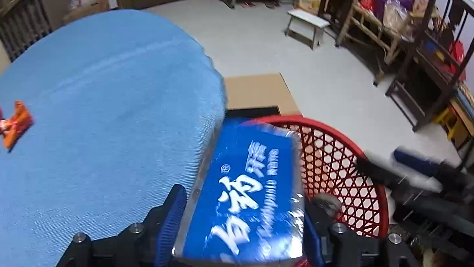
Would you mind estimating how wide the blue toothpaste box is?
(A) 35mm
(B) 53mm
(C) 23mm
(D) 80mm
(B)

